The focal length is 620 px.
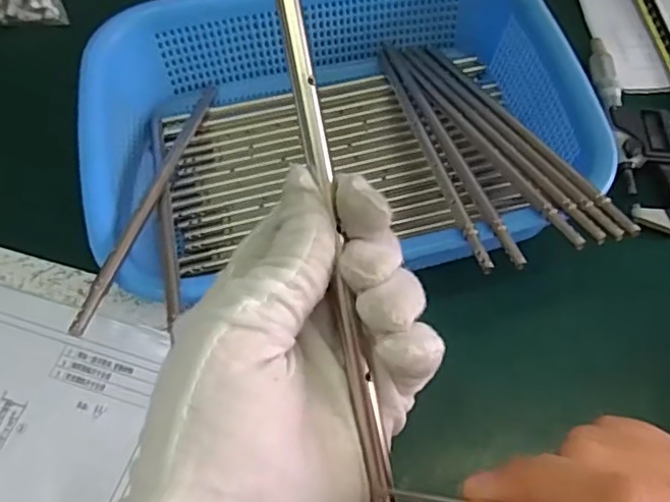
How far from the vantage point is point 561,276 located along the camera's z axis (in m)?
0.38

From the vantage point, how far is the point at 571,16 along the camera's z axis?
472 mm

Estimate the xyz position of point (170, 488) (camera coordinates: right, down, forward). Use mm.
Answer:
(-38, 55, 149)

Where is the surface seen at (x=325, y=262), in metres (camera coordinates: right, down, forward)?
(-0.003, 0.003, 0.179)

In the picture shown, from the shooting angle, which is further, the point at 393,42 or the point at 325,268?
the point at 393,42

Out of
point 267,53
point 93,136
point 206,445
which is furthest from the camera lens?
point 267,53

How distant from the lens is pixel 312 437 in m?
0.18

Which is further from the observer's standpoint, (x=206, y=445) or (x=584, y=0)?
(x=584, y=0)

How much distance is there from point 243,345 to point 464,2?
34.8 cm

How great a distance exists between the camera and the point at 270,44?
43.3 cm

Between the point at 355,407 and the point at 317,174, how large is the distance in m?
0.07

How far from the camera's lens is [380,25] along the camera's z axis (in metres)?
0.43

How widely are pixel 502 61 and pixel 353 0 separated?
112mm

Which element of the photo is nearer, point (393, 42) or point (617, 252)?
point (617, 252)

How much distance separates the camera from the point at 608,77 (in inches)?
16.72

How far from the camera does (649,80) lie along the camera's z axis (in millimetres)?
436

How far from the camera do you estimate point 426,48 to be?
1.468 ft

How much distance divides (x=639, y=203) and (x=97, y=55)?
346mm

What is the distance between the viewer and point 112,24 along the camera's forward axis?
1.237 feet

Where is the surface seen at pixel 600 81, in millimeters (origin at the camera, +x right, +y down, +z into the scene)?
(189, -121, 426)

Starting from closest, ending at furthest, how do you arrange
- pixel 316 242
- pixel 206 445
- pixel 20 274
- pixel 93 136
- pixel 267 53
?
pixel 206 445
pixel 316 242
pixel 93 136
pixel 20 274
pixel 267 53

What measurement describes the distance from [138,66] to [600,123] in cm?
28.4

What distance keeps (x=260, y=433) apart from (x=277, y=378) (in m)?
0.01
